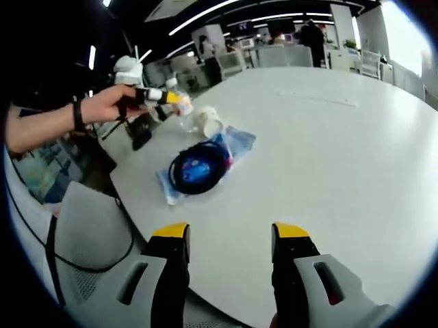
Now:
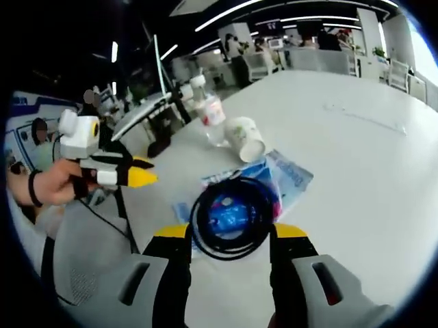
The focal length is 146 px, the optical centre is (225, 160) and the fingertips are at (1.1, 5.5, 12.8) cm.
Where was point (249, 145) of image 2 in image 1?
[209, 124]
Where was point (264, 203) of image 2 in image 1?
[220, 159]
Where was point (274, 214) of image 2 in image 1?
[226, 163]
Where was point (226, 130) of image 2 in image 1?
[195, 118]
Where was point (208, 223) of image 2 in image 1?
[182, 178]
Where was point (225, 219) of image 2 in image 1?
[194, 173]
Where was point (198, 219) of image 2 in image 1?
[175, 176]
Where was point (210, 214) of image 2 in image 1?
[183, 172]
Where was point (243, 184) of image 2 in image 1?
[204, 147]
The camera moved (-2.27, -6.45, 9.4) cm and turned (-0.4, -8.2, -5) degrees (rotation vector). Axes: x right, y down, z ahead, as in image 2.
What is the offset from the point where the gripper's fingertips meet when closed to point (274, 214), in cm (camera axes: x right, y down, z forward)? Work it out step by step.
Same point in image 1: (226, 163)
Lens distortion: too large to triangulate
Depth by eye ~ 17.0 cm
Right of the camera ~ 6.3 cm
Down from the camera ~ 7.1 cm
From the fingertips = (right, down, depth) - fingertips = (6.3, 7.1, 17.0) - (1.1, 5.5, 12.8) = (5.2, 1.6, 4.2) cm
If I closed now, would that point be between the fingertips? no
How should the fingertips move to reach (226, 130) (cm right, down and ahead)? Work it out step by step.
Same point in image 1: (195, 118)
Lens distortion: too large to triangulate
Depth by eye ~ 29.9 cm
Right of the camera = (x - centre x) * depth / focal length = (226 - 225) * 29.9 / 146 = 0.2 cm
Down from the camera = (y - centre y) * depth / focal length = (130 - 160) * 29.9 / 146 = -6.1 cm
From the fingertips = (right, down, depth) - fingertips = (0.2, -6.1, 29.9) - (1.1, 5.5, 12.8) = (-0.9, -11.6, 17.1) cm
If I closed now, would that point be between the fingertips? no
